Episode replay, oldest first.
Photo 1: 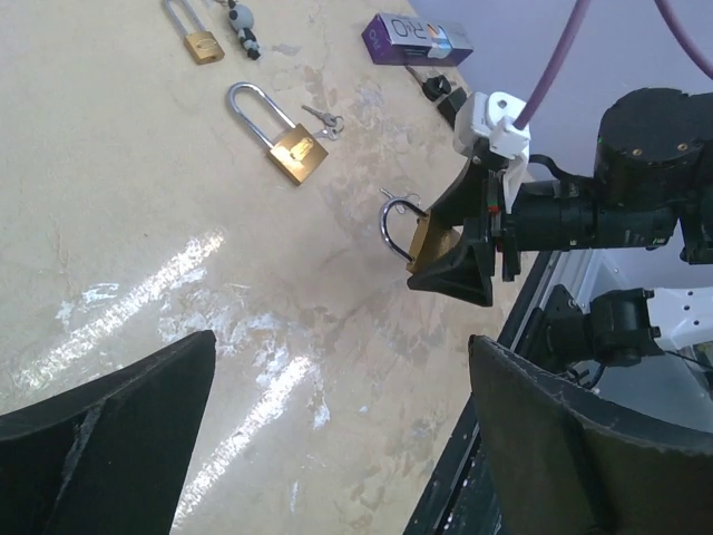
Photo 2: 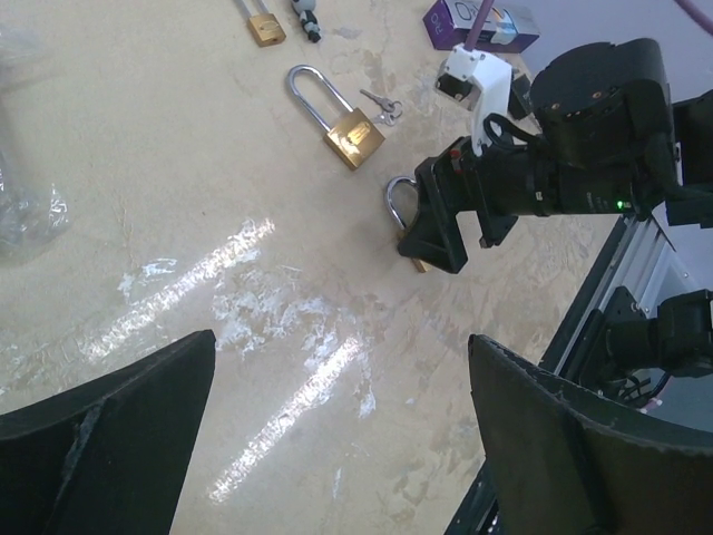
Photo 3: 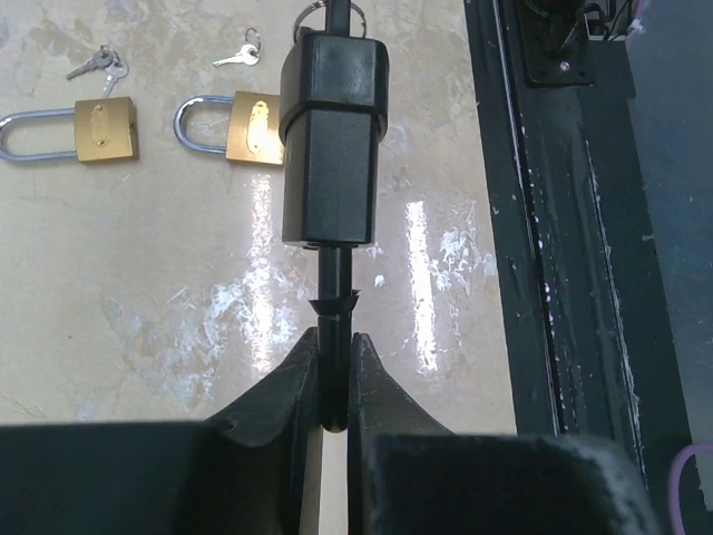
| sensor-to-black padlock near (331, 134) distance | 4.0 inches. |
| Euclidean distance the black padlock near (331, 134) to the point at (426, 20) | 16.1 inches. |
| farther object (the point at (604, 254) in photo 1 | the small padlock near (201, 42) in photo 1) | The point at (604, 254) in photo 1. |
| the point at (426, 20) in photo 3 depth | 17.2 inches. |
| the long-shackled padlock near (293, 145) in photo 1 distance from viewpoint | 17.7 inches. |
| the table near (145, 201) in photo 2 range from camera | 13.3 inches. |
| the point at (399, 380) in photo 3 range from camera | 14.2 inches. |
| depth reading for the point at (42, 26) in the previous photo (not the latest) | 13.0 inches. |
